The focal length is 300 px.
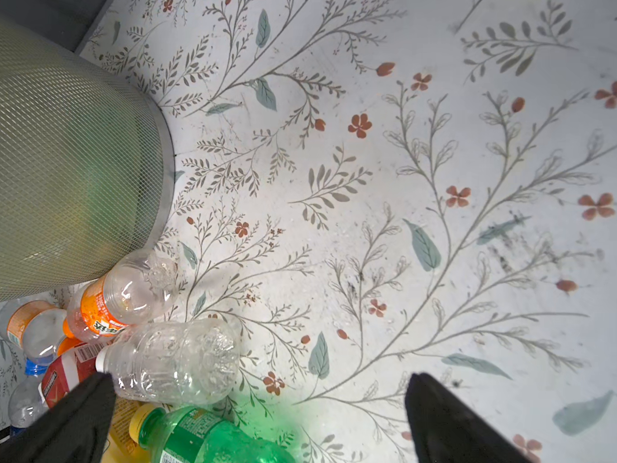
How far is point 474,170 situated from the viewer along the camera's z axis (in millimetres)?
206

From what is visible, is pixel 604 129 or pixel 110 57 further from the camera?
pixel 110 57

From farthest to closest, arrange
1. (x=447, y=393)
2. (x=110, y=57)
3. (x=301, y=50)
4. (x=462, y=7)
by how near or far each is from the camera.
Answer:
(x=110, y=57), (x=301, y=50), (x=462, y=7), (x=447, y=393)

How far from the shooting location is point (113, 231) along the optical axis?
0.846 ft

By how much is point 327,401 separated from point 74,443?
202 mm

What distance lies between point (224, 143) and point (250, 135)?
3.0 centimetres

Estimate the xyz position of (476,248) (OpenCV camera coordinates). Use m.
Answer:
(0.101, 0.009, 0.207)

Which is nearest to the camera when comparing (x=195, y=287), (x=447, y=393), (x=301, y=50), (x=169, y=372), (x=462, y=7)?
(x=447, y=393)

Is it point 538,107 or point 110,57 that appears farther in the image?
point 110,57

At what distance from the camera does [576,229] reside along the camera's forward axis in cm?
19.1

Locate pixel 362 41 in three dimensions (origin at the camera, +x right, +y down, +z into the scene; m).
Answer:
(0.038, -0.132, 0.229)

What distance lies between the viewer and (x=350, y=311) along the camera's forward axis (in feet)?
0.778

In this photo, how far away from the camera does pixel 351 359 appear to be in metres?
0.238

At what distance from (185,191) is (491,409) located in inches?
11.27

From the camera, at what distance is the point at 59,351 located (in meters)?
0.310

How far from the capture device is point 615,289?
0.186 meters

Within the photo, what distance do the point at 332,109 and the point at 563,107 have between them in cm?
13.3

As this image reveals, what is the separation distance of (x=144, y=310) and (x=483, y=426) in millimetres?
264

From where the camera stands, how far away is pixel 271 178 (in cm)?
25.9

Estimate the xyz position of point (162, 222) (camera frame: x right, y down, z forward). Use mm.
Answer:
(-157, -9, 304)

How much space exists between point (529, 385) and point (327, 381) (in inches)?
4.81

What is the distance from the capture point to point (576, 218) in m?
0.190

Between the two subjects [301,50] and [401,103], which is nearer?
[401,103]
